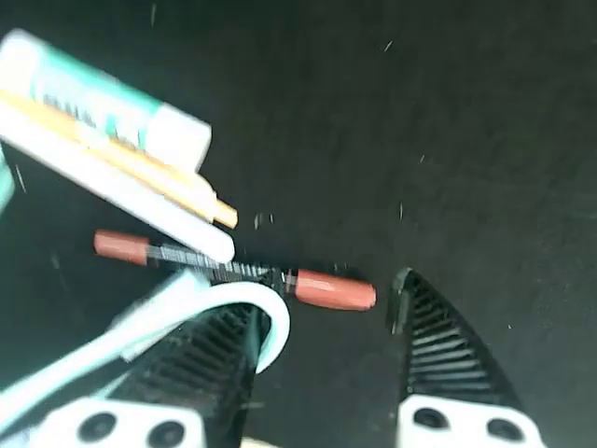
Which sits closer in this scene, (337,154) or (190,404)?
(190,404)

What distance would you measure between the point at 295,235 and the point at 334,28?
10.2cm

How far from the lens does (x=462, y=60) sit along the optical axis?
0.628 feet

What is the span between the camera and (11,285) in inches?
9.32

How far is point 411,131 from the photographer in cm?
20.3

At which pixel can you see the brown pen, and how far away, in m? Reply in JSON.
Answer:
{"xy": [234, 273], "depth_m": 0.230}

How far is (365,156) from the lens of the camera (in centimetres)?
20.8

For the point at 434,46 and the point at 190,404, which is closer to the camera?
the point at 190,404

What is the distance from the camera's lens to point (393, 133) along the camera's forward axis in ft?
0.67

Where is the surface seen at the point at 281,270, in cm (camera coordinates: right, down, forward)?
(-1.6, 2.5, 22.9)

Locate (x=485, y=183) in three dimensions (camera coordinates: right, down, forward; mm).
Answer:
(88, -20, 212)

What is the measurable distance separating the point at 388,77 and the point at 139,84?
0.12 meters

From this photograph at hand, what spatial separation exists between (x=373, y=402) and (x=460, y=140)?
16.8cm

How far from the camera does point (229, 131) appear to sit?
0.668 feet

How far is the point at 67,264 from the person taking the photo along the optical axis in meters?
0.23

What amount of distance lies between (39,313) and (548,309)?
0.954 feet

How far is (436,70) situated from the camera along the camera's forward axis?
19.3cm
